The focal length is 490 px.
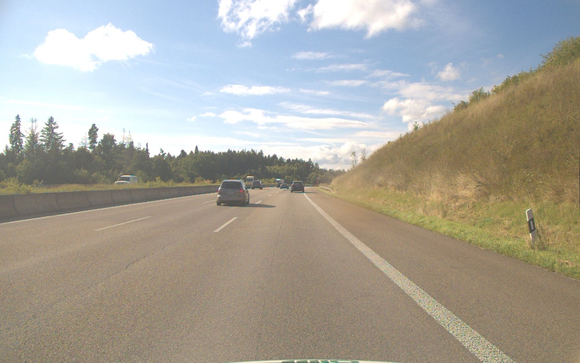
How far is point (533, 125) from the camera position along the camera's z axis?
73.9ft

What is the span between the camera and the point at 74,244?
1153 cm

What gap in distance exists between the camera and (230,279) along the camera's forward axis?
7.64 meters

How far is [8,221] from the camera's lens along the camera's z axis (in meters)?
16.8

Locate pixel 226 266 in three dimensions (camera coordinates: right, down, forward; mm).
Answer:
(-1227, 1517, 8811)

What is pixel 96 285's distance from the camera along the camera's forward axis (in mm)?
7059

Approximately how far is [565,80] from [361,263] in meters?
28.8

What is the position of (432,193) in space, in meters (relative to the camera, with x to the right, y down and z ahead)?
(8.10, 0.84, 28.64)

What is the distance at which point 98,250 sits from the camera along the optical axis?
10.5 meters

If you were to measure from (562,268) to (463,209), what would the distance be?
45.0 feet

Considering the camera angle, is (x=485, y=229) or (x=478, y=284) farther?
(x=485, y=229)

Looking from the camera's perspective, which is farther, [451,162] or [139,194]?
[139,194]

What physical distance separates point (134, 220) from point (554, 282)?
1458 centimetres

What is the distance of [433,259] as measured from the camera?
31.8 ft

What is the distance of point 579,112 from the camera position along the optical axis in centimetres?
2335

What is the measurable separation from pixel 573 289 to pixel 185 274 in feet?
19.6

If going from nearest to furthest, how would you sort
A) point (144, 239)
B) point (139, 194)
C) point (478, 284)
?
point (478, 284) → point (144, 239) → point (139, 194)

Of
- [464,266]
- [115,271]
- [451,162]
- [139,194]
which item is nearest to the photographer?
[115,271]

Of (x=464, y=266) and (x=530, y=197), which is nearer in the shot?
(x=464, y=266)

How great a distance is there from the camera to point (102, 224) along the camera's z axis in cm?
1662

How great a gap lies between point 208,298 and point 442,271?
4.22m

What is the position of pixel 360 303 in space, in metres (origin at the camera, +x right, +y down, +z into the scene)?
(0.84, 1.51, 6.20)

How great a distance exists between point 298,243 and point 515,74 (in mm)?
53905
